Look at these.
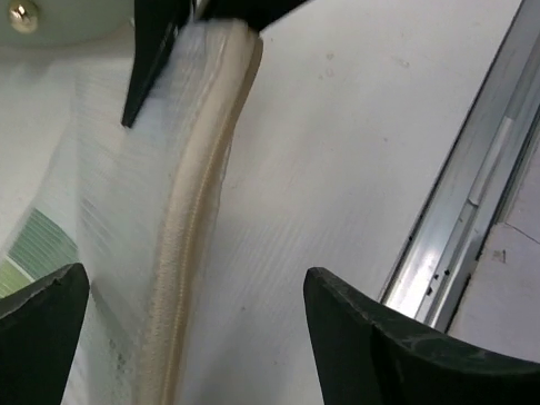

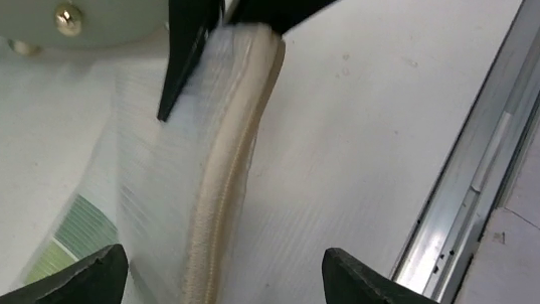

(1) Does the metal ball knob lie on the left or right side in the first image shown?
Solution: left
